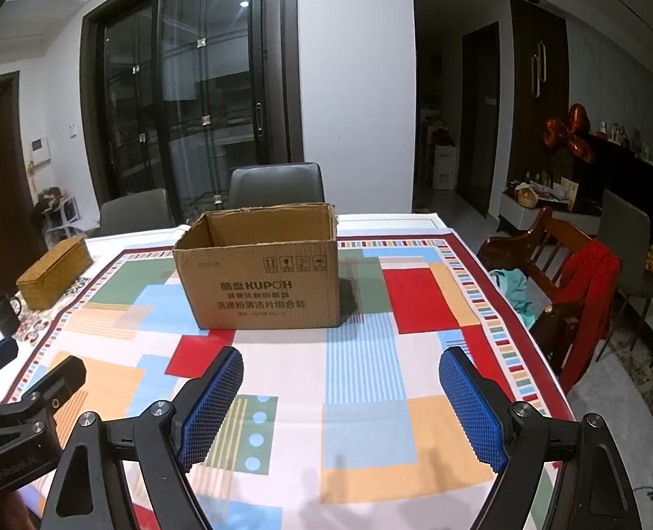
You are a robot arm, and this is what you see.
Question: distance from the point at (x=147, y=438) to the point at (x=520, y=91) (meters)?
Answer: 2.77 meters

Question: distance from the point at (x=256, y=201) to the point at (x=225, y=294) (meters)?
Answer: 0.74 meters

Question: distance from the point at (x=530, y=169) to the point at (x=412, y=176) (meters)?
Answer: 1.50 meters

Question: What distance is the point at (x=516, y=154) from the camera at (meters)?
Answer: 1.98 meters

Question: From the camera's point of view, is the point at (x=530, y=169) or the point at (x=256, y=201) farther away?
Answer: the point at (x=530, y=169)

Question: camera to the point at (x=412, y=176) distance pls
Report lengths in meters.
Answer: 1.48 meters

